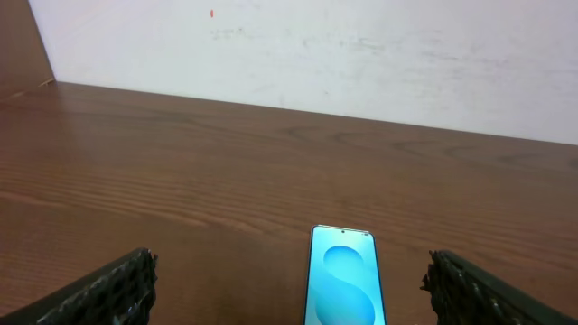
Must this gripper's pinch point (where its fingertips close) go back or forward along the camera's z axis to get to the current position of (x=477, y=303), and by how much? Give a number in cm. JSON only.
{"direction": "back", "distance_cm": 1.9}

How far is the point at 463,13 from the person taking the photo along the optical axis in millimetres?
507

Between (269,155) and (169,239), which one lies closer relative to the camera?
(169,239)

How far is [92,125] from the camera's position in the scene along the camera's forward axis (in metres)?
0.49

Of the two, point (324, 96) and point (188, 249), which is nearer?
point (188, 249)

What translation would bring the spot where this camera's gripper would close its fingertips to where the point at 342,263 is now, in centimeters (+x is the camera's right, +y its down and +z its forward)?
(5.2, 6.6, 19.6)

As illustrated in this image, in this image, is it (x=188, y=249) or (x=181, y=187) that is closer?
(x=188, y=249)

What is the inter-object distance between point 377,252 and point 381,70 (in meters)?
0.38

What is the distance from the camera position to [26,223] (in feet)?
1.00

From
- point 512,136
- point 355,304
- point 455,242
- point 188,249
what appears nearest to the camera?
point 355,304

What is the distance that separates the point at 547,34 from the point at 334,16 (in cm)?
38.0

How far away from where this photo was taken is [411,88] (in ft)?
1.91

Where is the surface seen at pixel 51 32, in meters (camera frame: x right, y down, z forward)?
(-0.476, -0.261, 0.578)

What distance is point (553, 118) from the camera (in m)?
0.59

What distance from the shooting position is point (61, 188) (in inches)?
13.88

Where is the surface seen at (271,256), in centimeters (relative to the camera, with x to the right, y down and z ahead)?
(-2.0, 9.6, 30.0)

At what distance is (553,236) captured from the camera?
1.201 feet

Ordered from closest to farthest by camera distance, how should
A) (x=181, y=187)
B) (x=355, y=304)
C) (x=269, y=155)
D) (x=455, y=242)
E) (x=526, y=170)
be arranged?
(x=355, y=304)
(x=455, y=242)
(x=181, y=187)
(x=269, y=155)
(x=526, y=170)

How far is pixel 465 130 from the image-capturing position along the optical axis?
61.9 centimetres

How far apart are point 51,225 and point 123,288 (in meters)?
0.32

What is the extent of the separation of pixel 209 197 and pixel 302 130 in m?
0.24

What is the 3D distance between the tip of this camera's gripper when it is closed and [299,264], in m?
0.21

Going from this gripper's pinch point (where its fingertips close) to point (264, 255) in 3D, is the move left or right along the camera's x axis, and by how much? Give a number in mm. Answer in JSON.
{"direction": "left", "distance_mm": 27}

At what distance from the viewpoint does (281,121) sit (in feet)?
1.86

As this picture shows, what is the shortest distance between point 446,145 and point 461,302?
1.745 ft

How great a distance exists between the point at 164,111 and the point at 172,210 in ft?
0.94

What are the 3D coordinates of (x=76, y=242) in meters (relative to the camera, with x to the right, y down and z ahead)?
(-0.215, 0.080, 0.290)
